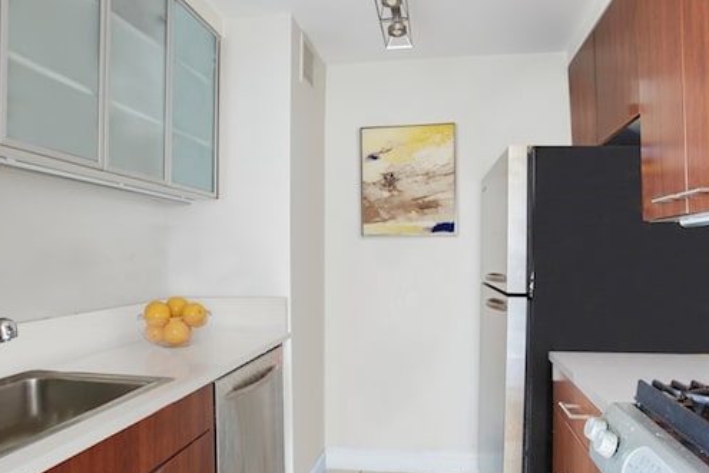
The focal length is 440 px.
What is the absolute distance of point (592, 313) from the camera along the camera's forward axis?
1579mm

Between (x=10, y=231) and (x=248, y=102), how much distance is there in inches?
45.9

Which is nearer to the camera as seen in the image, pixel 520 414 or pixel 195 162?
pixel 520 414

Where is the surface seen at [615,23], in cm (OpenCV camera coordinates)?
(103, -84, 172)

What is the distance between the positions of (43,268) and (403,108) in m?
2.00

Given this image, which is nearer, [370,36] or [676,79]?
[676,79]

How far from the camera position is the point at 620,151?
1.61 meters

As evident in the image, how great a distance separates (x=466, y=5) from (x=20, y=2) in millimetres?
1769

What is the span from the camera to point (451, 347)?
260cm

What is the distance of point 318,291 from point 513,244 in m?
1.31

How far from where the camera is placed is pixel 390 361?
265cm

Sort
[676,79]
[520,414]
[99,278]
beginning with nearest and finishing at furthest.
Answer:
1. [676,79]
2. [520,414]
3. [99,278]

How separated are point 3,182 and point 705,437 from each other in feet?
6.74

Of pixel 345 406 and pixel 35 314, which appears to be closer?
pixel 35 314

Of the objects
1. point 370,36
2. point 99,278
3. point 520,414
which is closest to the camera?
point 520,414

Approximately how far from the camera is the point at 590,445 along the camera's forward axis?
3.51ft

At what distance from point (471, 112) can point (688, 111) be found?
158cm

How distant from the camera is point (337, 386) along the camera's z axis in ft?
8.86

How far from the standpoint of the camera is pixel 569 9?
7.11 ft

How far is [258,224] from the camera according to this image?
2.23 m

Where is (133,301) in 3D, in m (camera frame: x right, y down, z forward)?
(-1.03, 0.31, 2.10)

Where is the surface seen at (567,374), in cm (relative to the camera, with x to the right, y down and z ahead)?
(70, 45, 138)

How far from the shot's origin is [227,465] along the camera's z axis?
1.54 m
